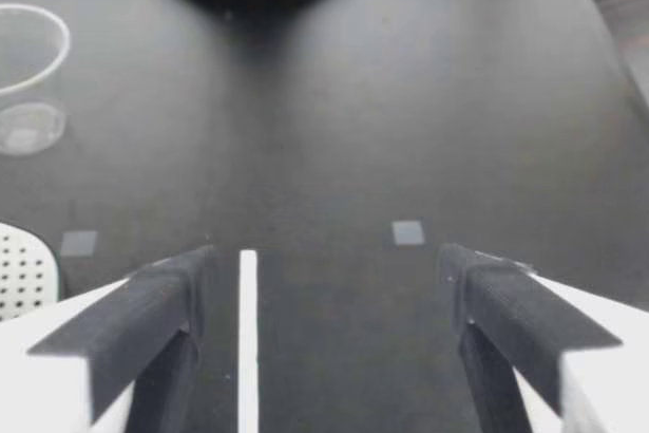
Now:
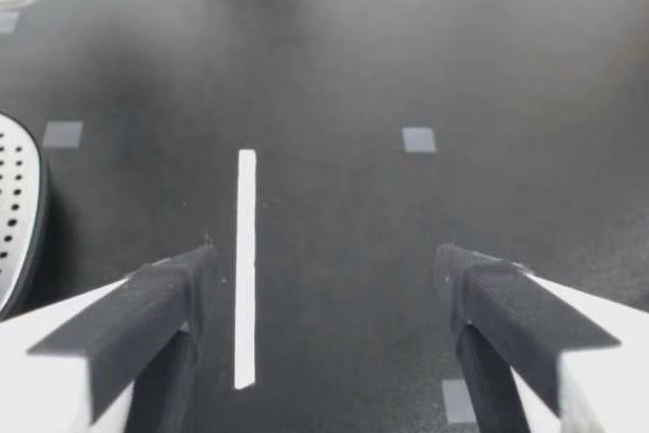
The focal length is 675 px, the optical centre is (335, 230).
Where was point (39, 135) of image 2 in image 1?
[57, 246]
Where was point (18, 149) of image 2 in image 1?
[38, 262]
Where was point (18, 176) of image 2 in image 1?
[38, 285]
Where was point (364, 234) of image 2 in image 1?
[359, 326]
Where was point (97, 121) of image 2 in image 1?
[110, 231]
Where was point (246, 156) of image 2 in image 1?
[247, 256]
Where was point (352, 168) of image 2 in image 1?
[346, 263]
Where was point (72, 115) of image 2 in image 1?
[86, 228]
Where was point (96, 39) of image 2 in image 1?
[108, 154]
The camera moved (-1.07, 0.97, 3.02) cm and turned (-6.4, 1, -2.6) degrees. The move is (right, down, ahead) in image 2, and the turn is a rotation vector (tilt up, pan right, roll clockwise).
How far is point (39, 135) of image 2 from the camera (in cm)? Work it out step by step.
Same point in image 1: (57, 246)
Lens distortion: small
Without the rotation = (57, 246) rotated by (6.4, -1, 2.6) degrees = (43, 157)
Parallax in y = 157 - 135 = 22 px
Pixels from centre = 157 - 230 = -73 px
Depth = (focal length · move down - pixels from centre · move ahead) / parallax = (675 · 0.97 - (-73) · 3.02) / 22 = (654.75 - (-220.46)) / 22 = 875.21 / 22 = 39.8 cm
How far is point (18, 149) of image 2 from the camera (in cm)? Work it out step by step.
Same point in image 1: (38, 262)
Lens distortion: small
Without the rotation = (38, 262) rotated by (6.4, -1, 2.6) degrees = (24, 173)
Parallax in y = 173 - 149 = 24 px
Pixels from centre = 173 - 230 = -57 px
Depth = (focal length · move down - pixels from centre · move ahead) / parallax = (675 · 0.97 - (-57) · 3.02) / 24 = (654.75 - (-172.14)) / 24 = 826.89 / 24 = 34.5 cm
